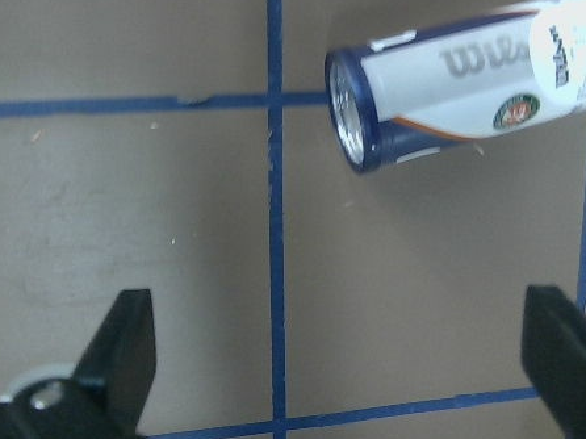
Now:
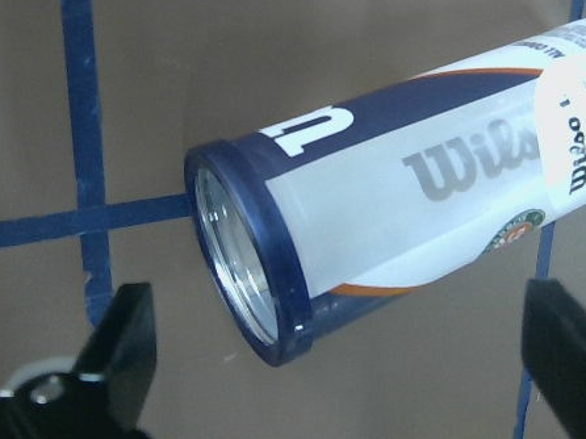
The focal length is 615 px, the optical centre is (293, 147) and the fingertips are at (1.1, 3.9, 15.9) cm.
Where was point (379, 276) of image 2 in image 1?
[420, 117]
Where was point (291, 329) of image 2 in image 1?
[369, 148]
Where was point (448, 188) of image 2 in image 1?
[465, 72]
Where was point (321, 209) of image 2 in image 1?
[389, 77]
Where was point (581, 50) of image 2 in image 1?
out of view
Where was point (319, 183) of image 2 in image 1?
[389, 64]
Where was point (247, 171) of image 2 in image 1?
[353, 58]
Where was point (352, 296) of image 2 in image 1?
[405, 130]
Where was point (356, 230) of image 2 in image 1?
[407, 88]
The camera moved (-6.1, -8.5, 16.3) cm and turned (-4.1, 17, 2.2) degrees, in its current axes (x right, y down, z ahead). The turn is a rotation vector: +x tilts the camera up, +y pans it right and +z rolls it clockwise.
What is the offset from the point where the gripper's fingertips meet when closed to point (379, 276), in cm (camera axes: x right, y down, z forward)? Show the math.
In image 1: (420, 117)
Lens distortion: small
With the camera's turn undone = (420, 117) rotated by (4.1, -17, -2.2) degrees = (234, 72)
Parallax in y = 72 - 276 = -204 px
Pixels from centre = 72 - 147 = -75 px
Depth = (focal length · move down - pixels from centre · move ahead) / parallax = (615 · (-8.5) - (-75) · 16.3) / (-204) = (-5227.5 - (-1222.5)) / (-204) = -4005 / (-204) = 19.6 cm
Right of the camera = (x - centre x) · depth / focal length = (379 - 293) · 19.6 / 615 = 2.7 cm
Down from the camera = (y - centre y) · depth / focal length = (276 - 147) · 19.6 / 615 = 4.1 cm
From the fingertips = (right, down, depth) - fingertips = (2.7, 4.1, 19.6) - (1.1, 3.9, 15.9) = (1.6, 0.2, 3.7) cm
Between the fingers? no
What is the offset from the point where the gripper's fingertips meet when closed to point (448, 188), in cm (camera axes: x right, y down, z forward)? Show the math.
In image 1: (465, 72)
Lens distortion: small
With the camera's turn undone = (465, 72) rotated by (4.1, -17, -2.2) degrees = (275, 27)
Parallax in x = 275 - 448 = -173 px
Pixels from centre = 275 - 293 = -18 px
Depth = (focal length · move right - pixels from centre · move ahead) / parallax = (615 · (-6.1) - (-18) · 16.3) / (-173) = (-3751.5 - (-293.4)) / (-173) = -3458.1 / (-173) = 20.0 cm
Right of the camera = (x - centre x) · depth / focal length = (448 - 293) · 20.0 / 615 = 5.0 cm
Down from the camera = (y - centre y) · depth / focal length = (188 - 147) · 20.0 / 615 = 1.3 cm
From the fingertips = (right, down, depth) - fingertips = (5.0, 1.3, 20.0) - (1.1, 3.9, 15.9) = (3.9, -2.6, 4.1) cm
Between the fingers? no
